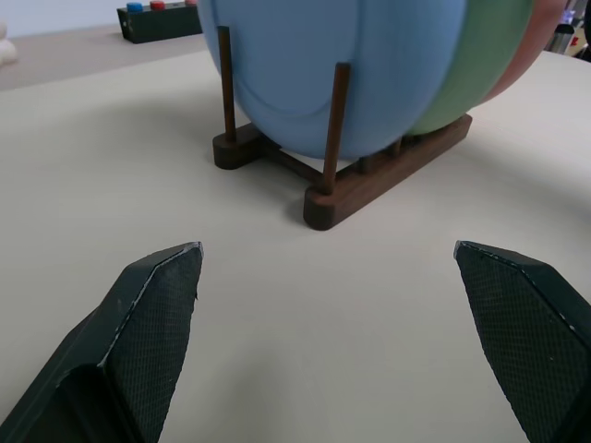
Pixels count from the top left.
[request] Is point (243, 53) nearer to the point the photo was taken from than point (428, 43)?
[reply] Nope
[request] Point (396, 148) and point (524, 292): which one is nearer to the camera?
[reply] Point (524, 292)
[request] How far away from the viewer does point (360, 207) sit?
[reply] 0.253 meters
[request] If you stretched a string from point (524, 292) straight to point (263, 45), how long would it be?
[reply] 0.195 meters
[request] Distance, point (428, 43) to point (512, 379)?
[reply] 0.141 meters
